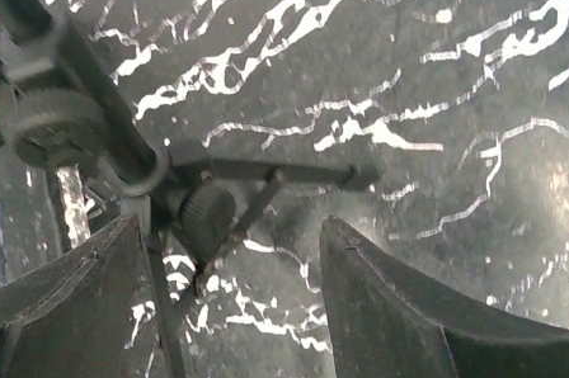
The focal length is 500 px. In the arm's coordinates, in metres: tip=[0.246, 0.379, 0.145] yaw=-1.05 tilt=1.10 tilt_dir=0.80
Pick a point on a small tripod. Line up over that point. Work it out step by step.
Small tripod: pixel (38, 95)
Spot straight below the gripper: (348, 234)
Error right in the image: about -0.017 m
Error up in the image: about 0.028 m
Image right, in the arm's axes = (cos(yaw), sin(yaw)) = (cos(-1.05), sin(-1.05)) = (0.498, -0.867)
Image up, in the arm's axes = (-sin(yaw), cos(yaw)) = (0.867, 0.498)
Move = error right * image right + error up * image up = -0.017 * (0.498, -0.867) + 0.028 * (0.867, 0.498) = (0.016, 0.029) m
Target = tip + move = (0.246, 0.379) + (0.016, 0.029) = (0.262, 0.408) m
Distance to move = sqrt(0.016^2 + 0.029^2) = 0.033 m
Lined up before the move (within 0.02 m)? 0.033 >= 0.02, so no
